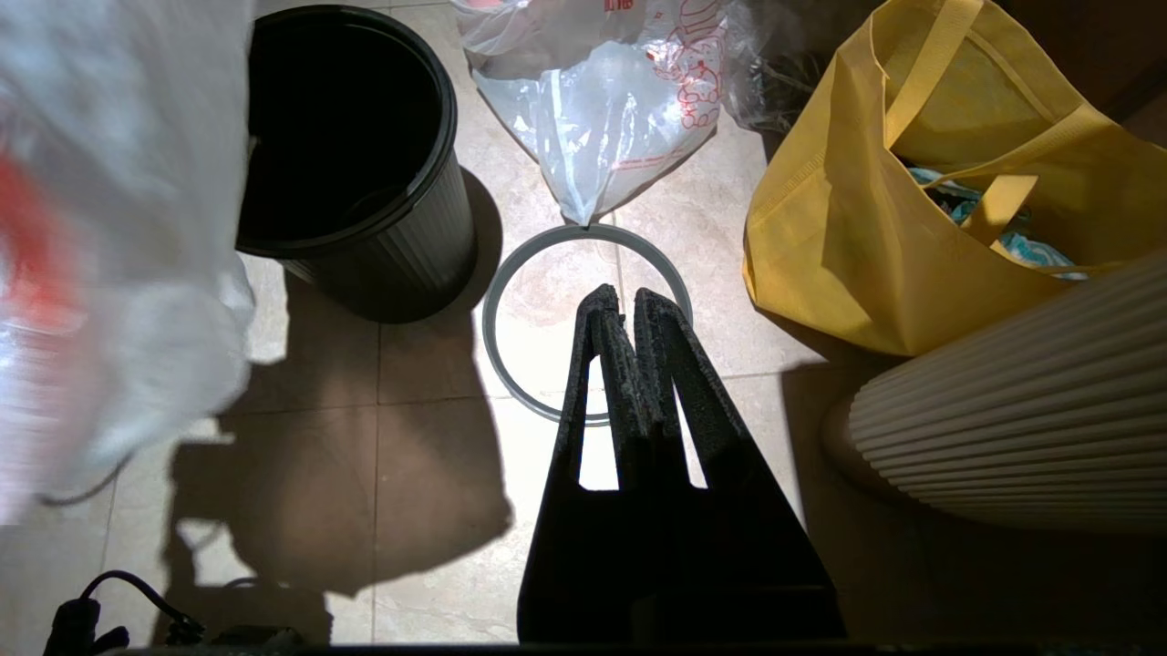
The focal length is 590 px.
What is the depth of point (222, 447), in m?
0.675
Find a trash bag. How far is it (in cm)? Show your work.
Position in the image: (597, 69)
Opposite edges: (495, 112), (718, 112)
Size in pixels = 718 − 495 = 223 px
Physical size ≈ 29.3 cm
Depth = focal length × physical size ÷ size in pixels = 590 × 29.3 ÷ 223 = 77.5 cm
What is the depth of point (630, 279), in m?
0.732
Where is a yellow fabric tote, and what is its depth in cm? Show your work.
Position in the image: (942, 92)
Opposite edges: (837, 336), (1061, 75)
Size in pixels = √((1061 − 837)² + (336 − 75)²) = 344 px
Physical size ≈ 28.9 cm
Depth = focal length × physical size ÷ size in pixels = 590 × 28.9 ÷ 344 = 49.6 cm
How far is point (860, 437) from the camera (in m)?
0.568
